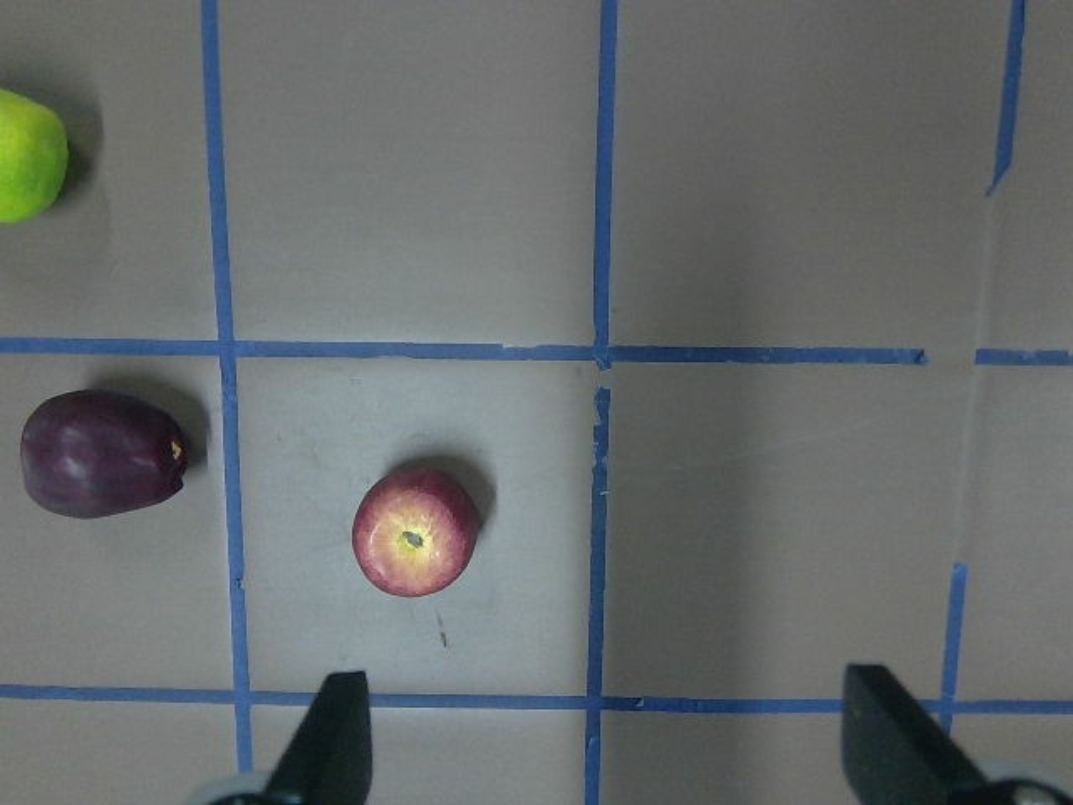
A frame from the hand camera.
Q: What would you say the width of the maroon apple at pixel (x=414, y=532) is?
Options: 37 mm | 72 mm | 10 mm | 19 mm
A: 72 mm
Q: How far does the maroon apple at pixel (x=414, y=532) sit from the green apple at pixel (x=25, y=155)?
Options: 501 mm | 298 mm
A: 298 mm
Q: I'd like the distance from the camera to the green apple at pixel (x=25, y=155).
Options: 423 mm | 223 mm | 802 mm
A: 423 mm
